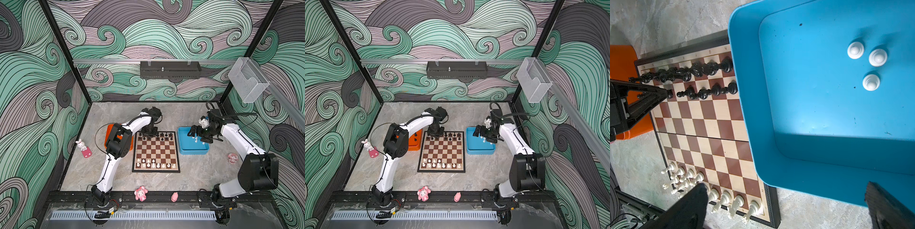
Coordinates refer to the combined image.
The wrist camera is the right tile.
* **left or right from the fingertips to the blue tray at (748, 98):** left
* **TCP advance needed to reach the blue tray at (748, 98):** 4.1 in
